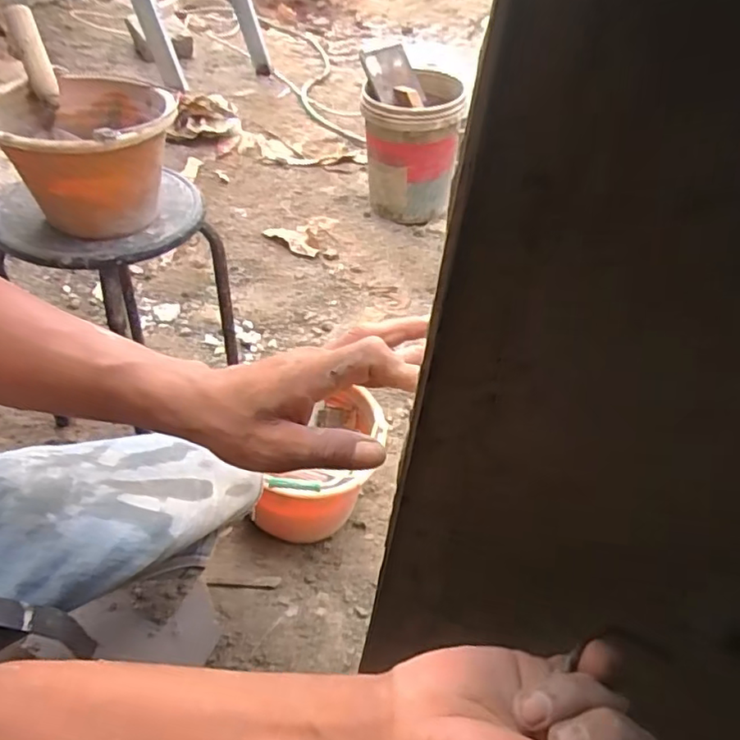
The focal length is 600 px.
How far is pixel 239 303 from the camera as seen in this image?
1.581 m

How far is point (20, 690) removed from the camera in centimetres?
29.2

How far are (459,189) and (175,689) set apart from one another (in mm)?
265

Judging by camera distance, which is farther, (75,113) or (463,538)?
(75,113)

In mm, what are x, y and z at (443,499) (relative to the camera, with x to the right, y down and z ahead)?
(44, 77, 354)

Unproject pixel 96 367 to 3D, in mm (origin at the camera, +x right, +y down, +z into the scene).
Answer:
(-174, -1, 381)

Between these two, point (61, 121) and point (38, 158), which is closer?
point (38, 158)

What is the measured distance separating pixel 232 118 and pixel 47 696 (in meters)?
2.144

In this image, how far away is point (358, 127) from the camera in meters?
2.354

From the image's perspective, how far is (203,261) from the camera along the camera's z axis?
1.649 meters

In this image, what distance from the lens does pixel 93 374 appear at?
1.251ft

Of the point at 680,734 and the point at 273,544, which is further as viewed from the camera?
the point at 273,544

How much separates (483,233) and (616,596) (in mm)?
248

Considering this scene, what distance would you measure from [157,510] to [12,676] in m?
0.303

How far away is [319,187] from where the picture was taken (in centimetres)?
204.2

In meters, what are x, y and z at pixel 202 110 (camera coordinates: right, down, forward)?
(-0.586, -0.905, 2.133)

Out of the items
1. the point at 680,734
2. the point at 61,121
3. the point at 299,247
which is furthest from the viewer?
the point at 299,247

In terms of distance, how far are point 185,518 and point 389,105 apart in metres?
1.483

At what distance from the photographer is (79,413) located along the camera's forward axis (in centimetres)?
41.0

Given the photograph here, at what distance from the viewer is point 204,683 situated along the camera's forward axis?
292 millimetres

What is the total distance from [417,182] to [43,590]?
62.62 inches

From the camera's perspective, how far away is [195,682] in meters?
0.294

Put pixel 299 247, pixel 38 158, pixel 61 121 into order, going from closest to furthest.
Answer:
pixel 38 158, pixel 61 121, pixel 299 247
